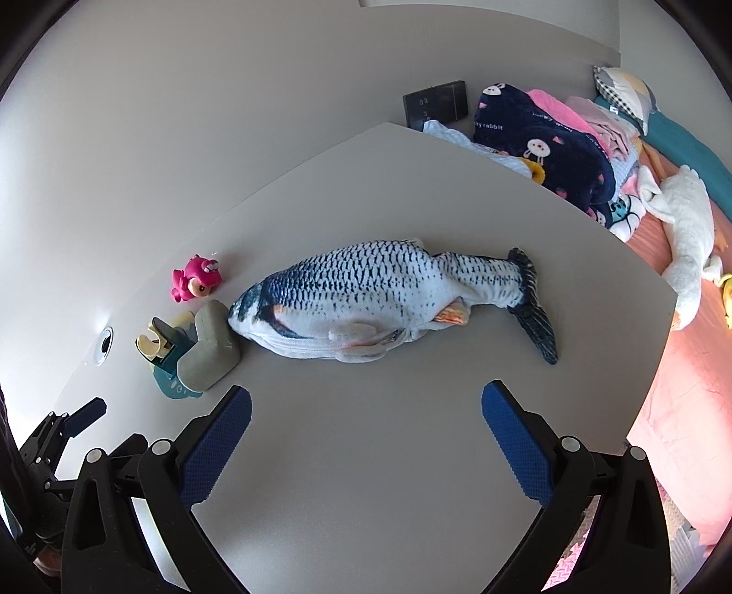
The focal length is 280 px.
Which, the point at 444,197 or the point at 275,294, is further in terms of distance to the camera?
the point at 444,197

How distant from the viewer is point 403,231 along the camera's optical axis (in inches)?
10.23

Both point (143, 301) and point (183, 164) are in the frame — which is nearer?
point (183, 164)

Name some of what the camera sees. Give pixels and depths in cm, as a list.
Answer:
- table [366,479]: 15.9 cm

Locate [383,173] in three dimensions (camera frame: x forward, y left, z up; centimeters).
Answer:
(31.7, -2.2, 16.5)

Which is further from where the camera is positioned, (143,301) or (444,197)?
(143,301)

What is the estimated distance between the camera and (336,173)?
1.107ft

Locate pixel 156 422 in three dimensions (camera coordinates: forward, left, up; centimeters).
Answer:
(20.7, 21.0, -11.5)

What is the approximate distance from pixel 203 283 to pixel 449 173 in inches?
11.73

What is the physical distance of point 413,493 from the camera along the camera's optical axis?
0.149 m

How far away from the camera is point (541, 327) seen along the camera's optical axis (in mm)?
170

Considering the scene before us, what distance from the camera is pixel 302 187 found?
338mm

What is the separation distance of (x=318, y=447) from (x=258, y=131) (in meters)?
0.372

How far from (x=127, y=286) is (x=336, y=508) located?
402 mm

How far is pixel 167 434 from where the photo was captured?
0.199m

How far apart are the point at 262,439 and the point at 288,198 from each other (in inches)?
11.00

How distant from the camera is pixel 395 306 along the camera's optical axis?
174 millimetres

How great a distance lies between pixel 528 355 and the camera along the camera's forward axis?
0.177 metres
